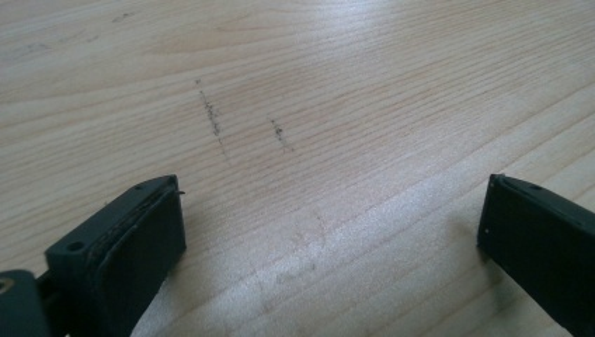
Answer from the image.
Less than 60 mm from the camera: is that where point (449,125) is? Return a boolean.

false

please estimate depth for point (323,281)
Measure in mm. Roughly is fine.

88

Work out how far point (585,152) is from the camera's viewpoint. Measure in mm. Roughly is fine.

106

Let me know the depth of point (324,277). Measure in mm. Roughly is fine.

88

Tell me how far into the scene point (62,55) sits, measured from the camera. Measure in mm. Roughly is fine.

130

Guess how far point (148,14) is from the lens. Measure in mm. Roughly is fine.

142

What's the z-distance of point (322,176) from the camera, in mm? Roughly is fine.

103

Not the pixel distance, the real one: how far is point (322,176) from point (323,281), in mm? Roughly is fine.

34

